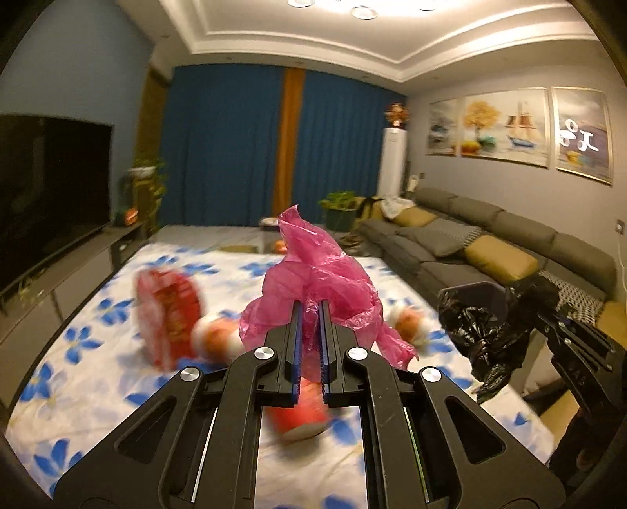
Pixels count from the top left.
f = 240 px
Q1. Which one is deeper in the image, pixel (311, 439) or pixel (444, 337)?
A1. Pixel (444, 337).

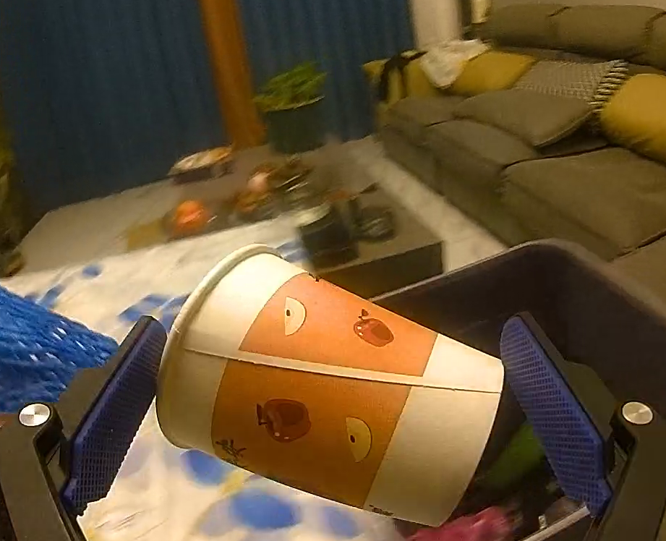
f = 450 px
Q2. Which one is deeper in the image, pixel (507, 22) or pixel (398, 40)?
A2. Pixel (398, 40).

